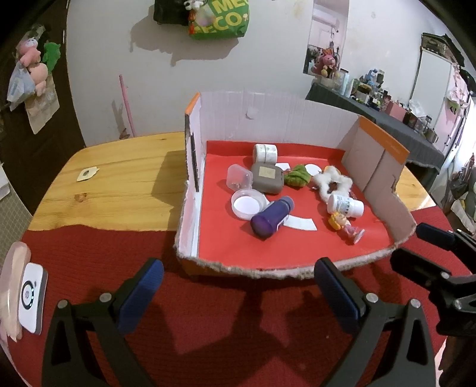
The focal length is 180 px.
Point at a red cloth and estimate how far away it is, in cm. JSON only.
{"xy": [233, 332], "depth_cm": 12.8}
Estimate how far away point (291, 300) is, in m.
0.149
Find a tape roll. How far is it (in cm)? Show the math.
Location: (263, 152)
Edge pixels: (253, 152), (277, 155)
Apparent size = √((277 - 253)² + (155 - 152)²) = 24 px
Real size ≈ 3.5 cm
Distance = focal length · real size / apparent size = 180 · 3.5 / 24 = 26.2 cm
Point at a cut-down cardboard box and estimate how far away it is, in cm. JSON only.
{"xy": [369, 155], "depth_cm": 23.9}
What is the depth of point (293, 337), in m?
0.124
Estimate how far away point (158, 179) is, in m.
0.258
